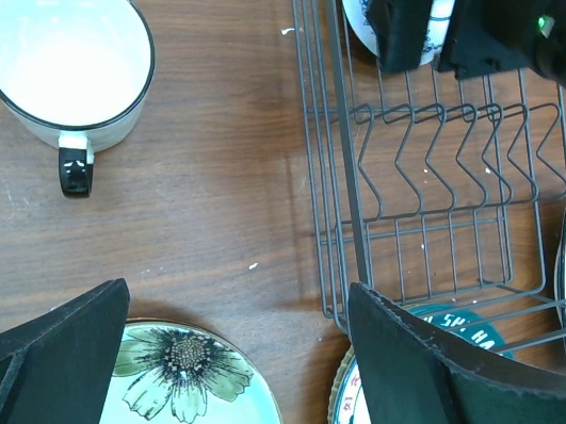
Horizontal alignment with the rack at (x=422, y=174) requires moving which way, left or right? Reply in plain English.
=> From what I can see, right.
Horizontal alignment with the cream mug at (x=64, y=52) requires moving which way, left or right? Reply in plain English.
=> From what I can see, left.
Determine if the end effector, advanced 100mm along its pointing direction, would still be short of the cream mug at (x=64, y=52).
=> yep
How far forward along the gripper's axis does the rack at (x=422, y=174) sit relative to the gripper's fingertips? Reply in plain English.
=> The rack at (x=422, y=174): 222mm.
